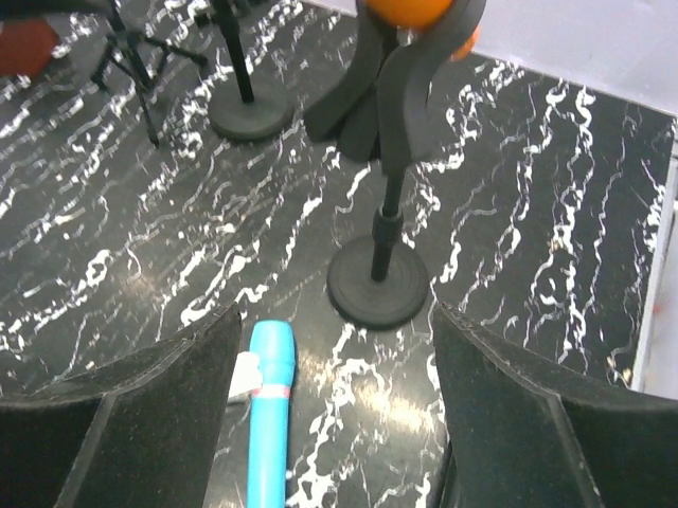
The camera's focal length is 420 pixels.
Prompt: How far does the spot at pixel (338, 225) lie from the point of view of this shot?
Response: About 19.3 inches

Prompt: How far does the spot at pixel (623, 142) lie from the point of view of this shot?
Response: About 21.3 inches

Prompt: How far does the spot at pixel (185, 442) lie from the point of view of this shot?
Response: About 3.8 inches

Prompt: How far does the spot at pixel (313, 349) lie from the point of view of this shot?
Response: About 16.8 inches

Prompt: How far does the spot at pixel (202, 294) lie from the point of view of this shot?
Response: About 17.9 inches

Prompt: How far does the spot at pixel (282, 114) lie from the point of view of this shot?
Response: About 21.6 inches

